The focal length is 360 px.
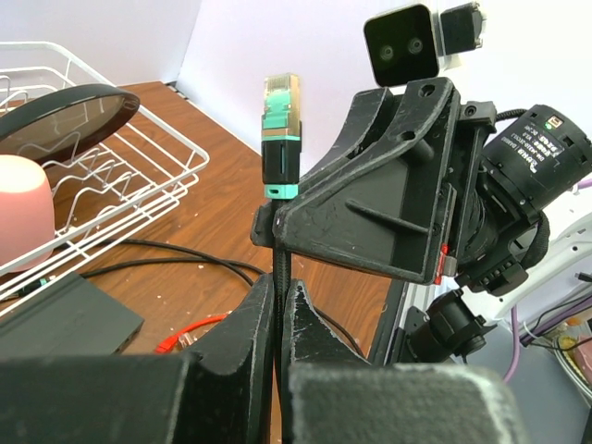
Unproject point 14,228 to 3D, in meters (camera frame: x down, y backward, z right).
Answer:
(0.003, -0.339, -0.274)

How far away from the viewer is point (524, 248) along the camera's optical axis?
0.287 m

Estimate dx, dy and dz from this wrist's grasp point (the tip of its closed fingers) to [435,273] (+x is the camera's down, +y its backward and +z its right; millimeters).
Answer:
(-2, -17, 69)

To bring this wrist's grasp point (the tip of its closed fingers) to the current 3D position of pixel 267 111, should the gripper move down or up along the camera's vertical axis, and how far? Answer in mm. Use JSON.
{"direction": "up", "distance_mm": 63}

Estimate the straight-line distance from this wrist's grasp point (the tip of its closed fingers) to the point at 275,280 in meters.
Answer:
0.019

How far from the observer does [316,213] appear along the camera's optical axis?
0.134 meters

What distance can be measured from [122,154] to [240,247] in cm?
25.1

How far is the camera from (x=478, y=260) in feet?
0.922

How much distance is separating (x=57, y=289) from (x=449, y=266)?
39.4 centimetres

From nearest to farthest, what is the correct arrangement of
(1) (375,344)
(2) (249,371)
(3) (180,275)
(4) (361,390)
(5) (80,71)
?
1. (4) (361,390)
2. (2) (249,371)
3. (3) (180,275)
4. (1) (375,344)
5. (5) (80,71)

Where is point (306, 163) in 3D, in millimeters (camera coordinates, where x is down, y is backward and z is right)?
(-149, -874, 11)

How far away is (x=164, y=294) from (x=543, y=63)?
709 mm

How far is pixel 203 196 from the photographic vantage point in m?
0.641

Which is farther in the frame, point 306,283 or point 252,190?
point 252,190

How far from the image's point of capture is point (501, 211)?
250 mm

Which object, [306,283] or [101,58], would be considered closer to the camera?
[306,283]

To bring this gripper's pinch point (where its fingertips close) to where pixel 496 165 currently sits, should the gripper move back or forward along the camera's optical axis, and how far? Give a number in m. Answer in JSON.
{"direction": "forward", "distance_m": 0.082}

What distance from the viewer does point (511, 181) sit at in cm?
22.7

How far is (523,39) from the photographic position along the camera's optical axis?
60.4cm

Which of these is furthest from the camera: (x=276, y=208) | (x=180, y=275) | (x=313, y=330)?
(x=180, y=275)

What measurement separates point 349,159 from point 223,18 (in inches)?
31.31

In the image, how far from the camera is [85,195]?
1.657ft

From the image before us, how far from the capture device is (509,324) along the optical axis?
2.663ft

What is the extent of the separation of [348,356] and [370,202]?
97 millimetres

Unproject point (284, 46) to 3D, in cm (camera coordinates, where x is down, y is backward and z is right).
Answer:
(-38.6, -77.7, -3.8)

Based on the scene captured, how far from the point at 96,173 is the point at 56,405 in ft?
1.936

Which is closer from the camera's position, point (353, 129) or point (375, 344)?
point (353, 129)
